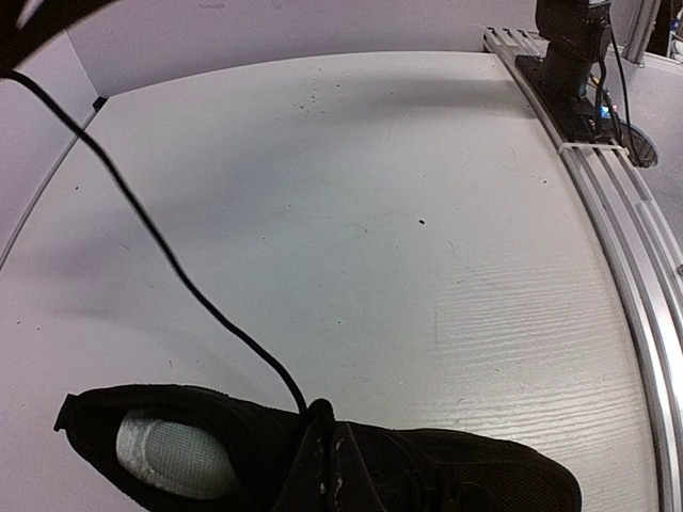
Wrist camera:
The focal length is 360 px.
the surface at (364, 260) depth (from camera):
295 millimetres
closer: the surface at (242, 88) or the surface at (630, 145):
the surface at (630, 145)
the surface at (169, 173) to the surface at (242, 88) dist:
188 millimetres
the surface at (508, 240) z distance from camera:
289 millimetres
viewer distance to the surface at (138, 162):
422 millimetres
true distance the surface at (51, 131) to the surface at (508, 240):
713 millimetres
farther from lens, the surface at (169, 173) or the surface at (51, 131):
the surface at (51, 131)
